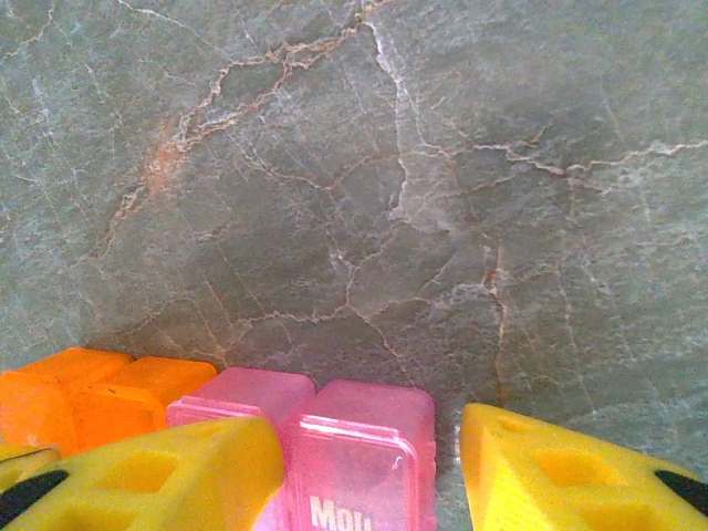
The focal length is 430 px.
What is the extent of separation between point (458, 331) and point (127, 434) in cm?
8.1

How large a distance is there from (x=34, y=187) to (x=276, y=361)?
0.293ft

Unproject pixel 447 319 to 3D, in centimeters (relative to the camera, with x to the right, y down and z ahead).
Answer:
(1.9, 1.2, 9.3)

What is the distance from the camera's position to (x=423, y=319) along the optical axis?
9.5cm

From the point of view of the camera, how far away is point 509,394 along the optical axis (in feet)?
0.301

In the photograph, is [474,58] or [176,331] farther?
[176,331]

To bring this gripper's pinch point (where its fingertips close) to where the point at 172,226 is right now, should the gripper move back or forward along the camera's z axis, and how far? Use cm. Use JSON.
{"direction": "forward", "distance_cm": 1.9}

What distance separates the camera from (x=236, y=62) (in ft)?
0.317

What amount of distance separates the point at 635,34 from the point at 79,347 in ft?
0.523

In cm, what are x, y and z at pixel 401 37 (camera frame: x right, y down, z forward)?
(0.8, -4.4, 8.4)

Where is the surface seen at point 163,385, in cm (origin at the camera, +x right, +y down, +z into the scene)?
(-4.7, 3.0, 10.3)

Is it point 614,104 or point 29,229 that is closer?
point 614,104

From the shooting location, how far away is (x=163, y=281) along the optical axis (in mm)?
117

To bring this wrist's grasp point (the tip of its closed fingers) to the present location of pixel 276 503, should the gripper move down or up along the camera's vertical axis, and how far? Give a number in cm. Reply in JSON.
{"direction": "down", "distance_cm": 1.7}

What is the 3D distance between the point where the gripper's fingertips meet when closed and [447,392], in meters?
0.021

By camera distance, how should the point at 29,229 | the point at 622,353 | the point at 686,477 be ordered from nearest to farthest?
the point at 686,477 < the point at 622,353 < the point at 29,229

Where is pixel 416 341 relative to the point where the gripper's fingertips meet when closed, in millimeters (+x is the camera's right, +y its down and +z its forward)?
(13, -18, 3)

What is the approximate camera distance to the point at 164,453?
0.070 m

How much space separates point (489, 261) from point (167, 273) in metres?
0.083

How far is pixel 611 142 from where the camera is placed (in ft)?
0.249

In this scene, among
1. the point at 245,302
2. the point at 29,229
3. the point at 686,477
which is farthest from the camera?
the point at 29,229

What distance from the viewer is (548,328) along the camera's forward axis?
0.086 metres

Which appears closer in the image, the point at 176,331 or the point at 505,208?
the point at 505,208

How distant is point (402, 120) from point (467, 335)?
4.7cm

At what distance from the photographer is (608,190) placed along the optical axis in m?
0.078

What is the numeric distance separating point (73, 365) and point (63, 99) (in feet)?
0.238

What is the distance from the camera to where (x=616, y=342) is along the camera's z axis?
0.082 m
